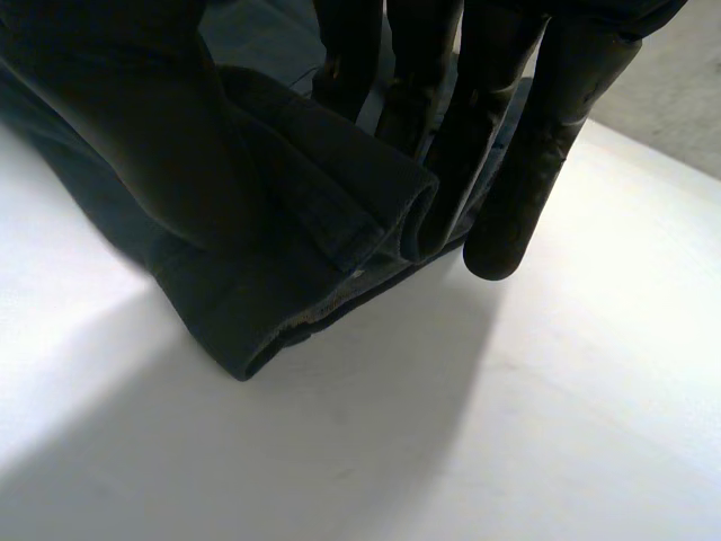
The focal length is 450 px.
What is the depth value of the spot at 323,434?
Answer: 25.6 cm
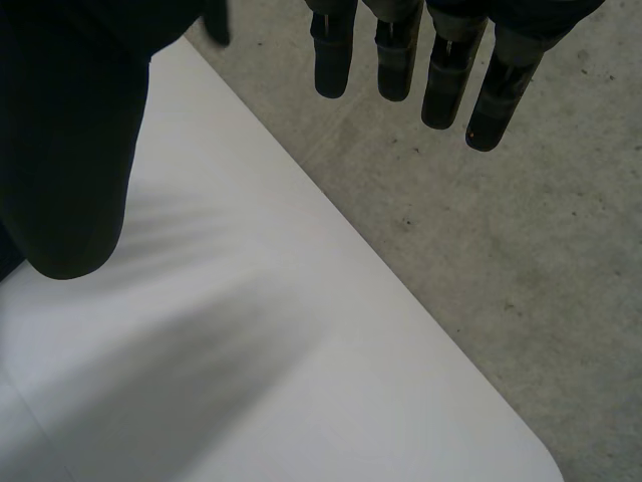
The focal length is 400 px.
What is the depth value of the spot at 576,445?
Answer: 60.7 cm
